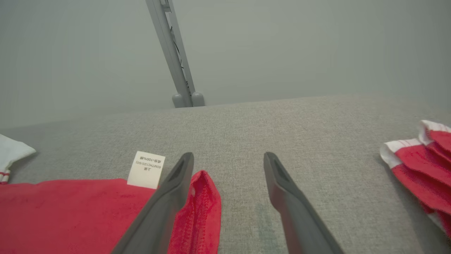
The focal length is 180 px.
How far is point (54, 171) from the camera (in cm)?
20.1
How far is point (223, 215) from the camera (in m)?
0.139
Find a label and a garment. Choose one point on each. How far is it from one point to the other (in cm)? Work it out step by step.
Label: pixel (146, 168), depth ≈ 15.3 cm
Garment: pixel (66, 216), depth ≈ 14.4 cm
Difference in the image plane ≈ 7.7 cm
Depth difference = 15.3 - 14.4 = 0.9 cm
Total distance = sqrt(difference in the image plane^2 + depth difference^2) = sqrt(7.7^2 + 0.9^2) = 7.8 cm
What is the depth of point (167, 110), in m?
0.301
